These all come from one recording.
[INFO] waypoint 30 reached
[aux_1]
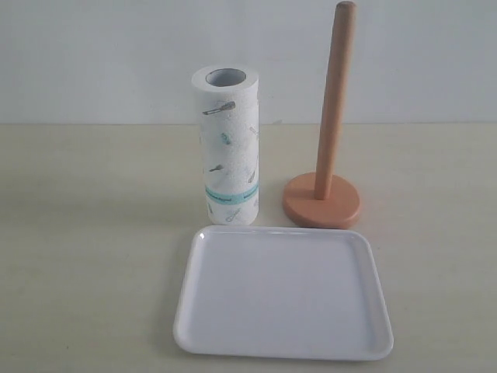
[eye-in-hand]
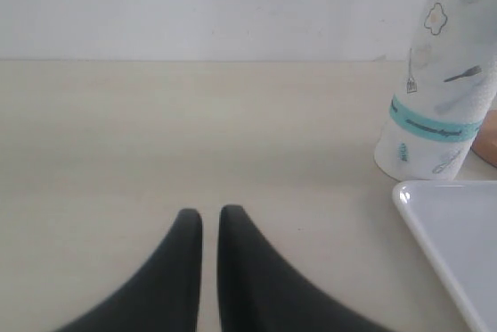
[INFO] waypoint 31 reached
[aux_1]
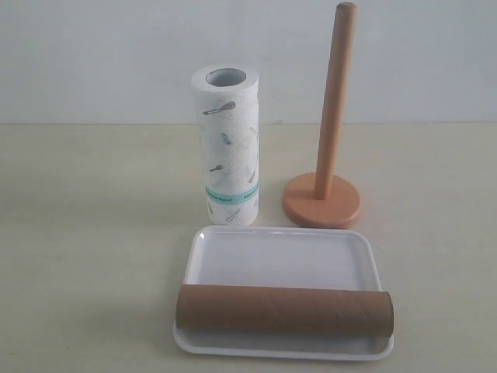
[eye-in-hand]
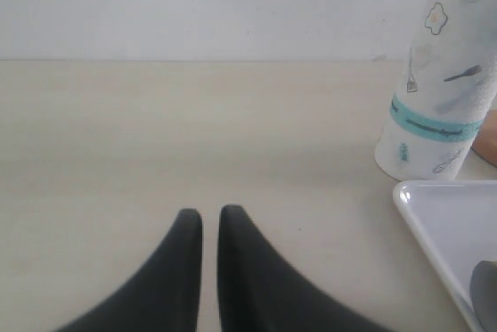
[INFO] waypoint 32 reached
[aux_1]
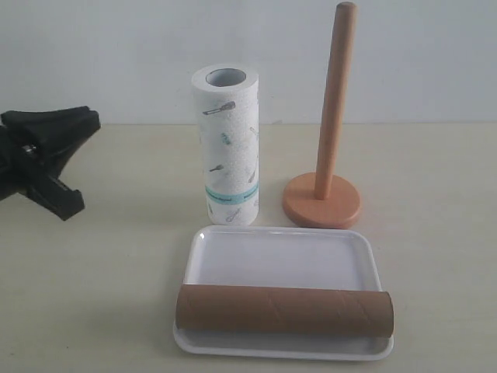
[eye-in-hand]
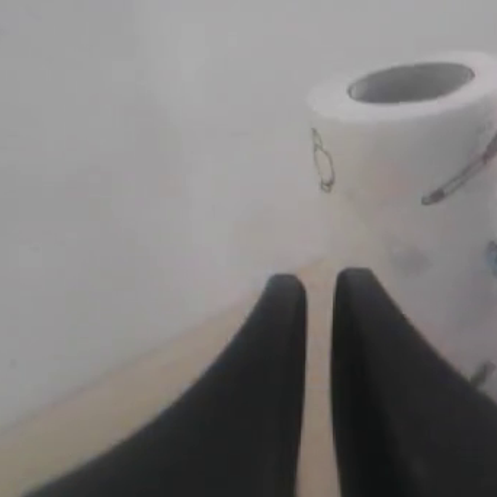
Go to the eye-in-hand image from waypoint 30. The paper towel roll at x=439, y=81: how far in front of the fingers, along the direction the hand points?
About 26.8 centimeters, forward only.
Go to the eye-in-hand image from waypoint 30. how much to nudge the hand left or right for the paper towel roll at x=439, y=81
19.2 centimeters right or so.
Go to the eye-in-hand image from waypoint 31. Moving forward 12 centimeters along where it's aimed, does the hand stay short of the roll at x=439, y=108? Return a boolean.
true
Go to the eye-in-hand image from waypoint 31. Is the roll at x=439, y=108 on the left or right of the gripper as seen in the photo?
Right, as far as I can tell.
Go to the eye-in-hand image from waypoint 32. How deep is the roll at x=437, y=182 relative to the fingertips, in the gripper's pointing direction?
It's 12.1 centimeters.
